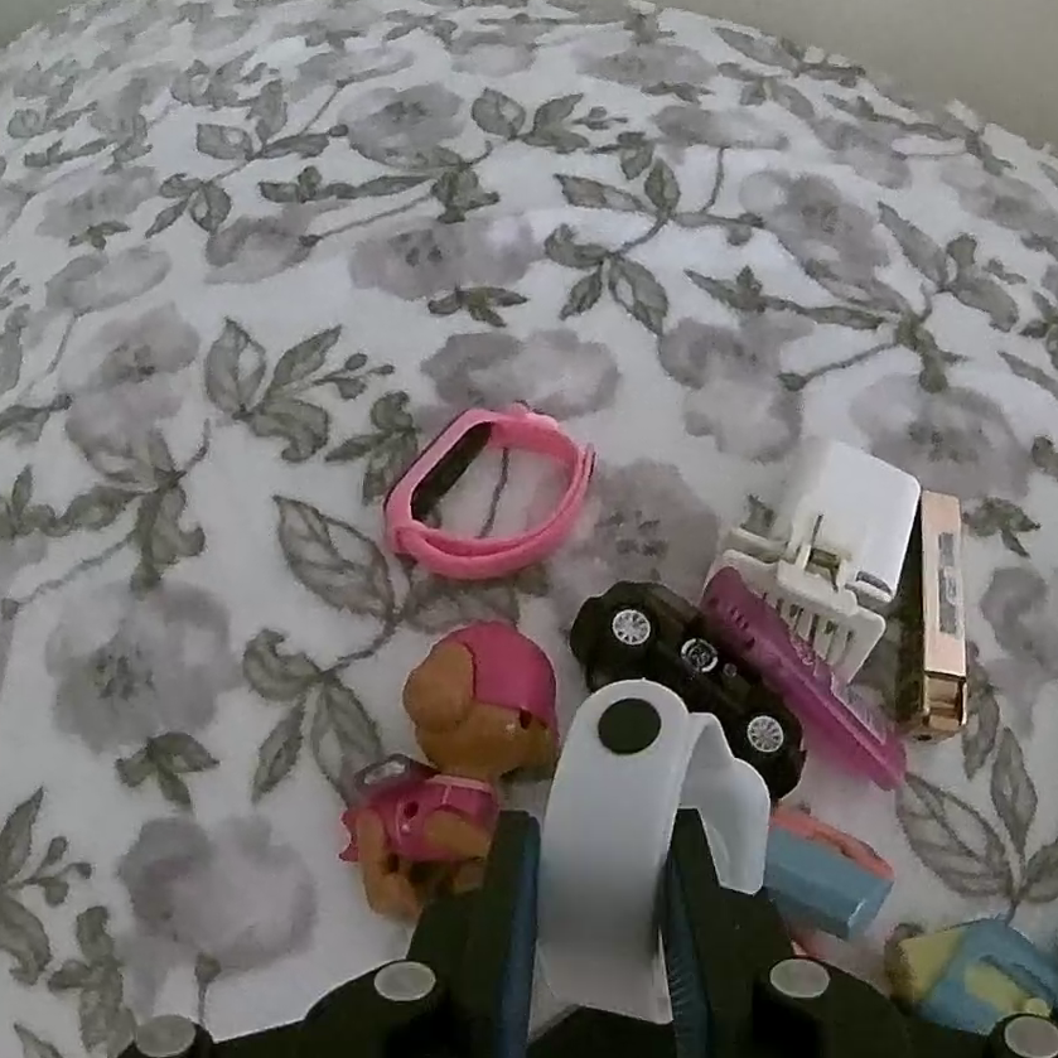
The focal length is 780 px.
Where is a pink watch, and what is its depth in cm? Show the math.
Pixel: (525, 431)
Endpoints: (426, 449), (554, 549)
Apparent size = √((554 - 426)² + (549 - 449)²) = 162 px
Actual size ≈ 5.0 cm
Distance from the camera = focal length × actual size / apparent size = 780 × 5.0 / 162 = 24.1 cm
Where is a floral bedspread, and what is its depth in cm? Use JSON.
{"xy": [13, 626], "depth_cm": 21.6}
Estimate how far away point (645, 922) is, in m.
0.103
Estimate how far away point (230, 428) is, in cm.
24.6
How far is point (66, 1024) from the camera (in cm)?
17.5
